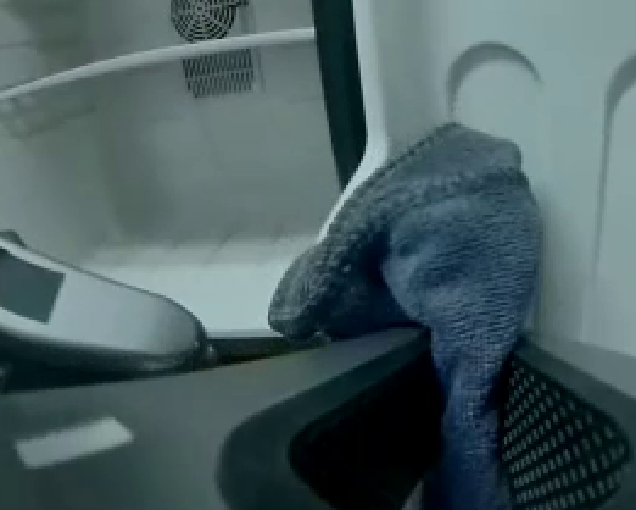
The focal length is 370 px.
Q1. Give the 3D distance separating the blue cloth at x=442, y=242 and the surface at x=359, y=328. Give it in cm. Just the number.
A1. 4

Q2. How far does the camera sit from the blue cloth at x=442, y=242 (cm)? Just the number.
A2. 9

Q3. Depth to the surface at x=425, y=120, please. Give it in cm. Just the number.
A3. 13

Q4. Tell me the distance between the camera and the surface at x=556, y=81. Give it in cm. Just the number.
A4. 9

